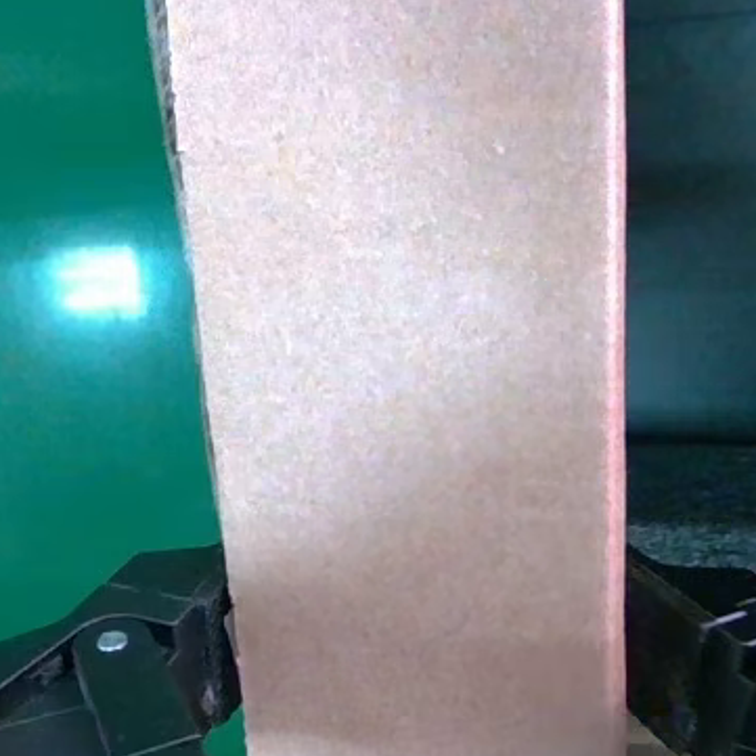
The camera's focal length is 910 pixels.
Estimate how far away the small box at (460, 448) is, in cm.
12.7
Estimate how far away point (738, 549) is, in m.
0.336
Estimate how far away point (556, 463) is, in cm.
12.4
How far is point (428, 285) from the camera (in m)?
0.121
